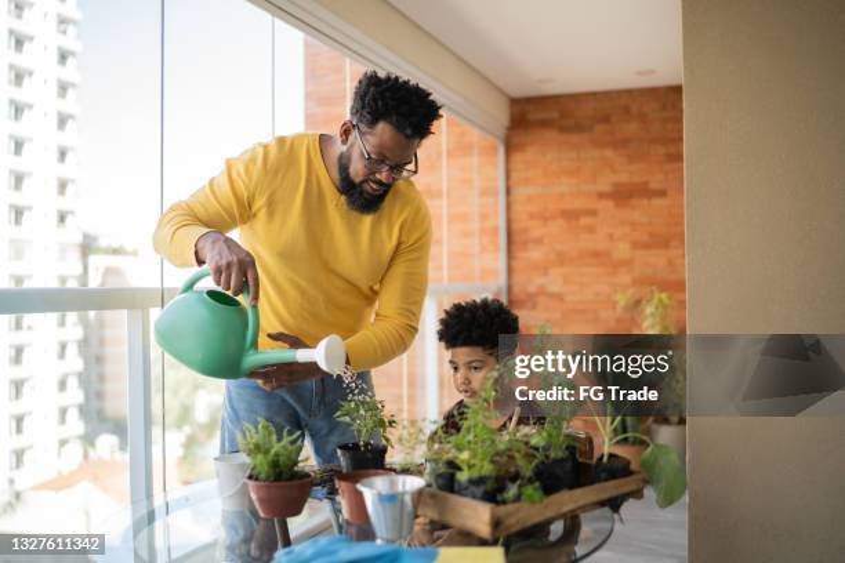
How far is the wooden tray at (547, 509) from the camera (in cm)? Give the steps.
Endpoints: (416, 503), (644, 486)
True size ≈ 32.8 cm
Apparent size = √((644 − 416)² + (503 − 486)²) = 229 px
Focal length ≈ 810 px
Distance = focal length × true size ÷ apparent size = 810 × 32.8 ÷ 229 = 116.0 cm
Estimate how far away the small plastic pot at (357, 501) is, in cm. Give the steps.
Endpoints: (362, 470), (361, 526)
True size ≈ 8.3 cm
Apparent size = √((362 − 361)² + (526 − 470)²) = 56 px
Distance = focal length × true size ÷ apparent size = 810 × 8.3 ÷ 56 = 120.1 cm
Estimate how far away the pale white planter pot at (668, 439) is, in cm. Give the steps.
Endpoints: (684, 424), (684, 464)
True size ≈ 22.0 cm
Apparent size = 464 − 424 = 40 px
Distance = focal length × true size ÷ apparent size = 810 × 22.0 ÷ 40 = 445.5 cm
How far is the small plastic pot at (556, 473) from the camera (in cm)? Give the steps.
Endpoints: (535, 478), (576, 455)
True size ≈ 7.1 cm
Apparent size = √((576 − 535)² + (478 − 455)²) = 47 px
Distance = focal length × true size ÷ apparent size = 810 × 7.1 ÷ 47 = 122.4 cm
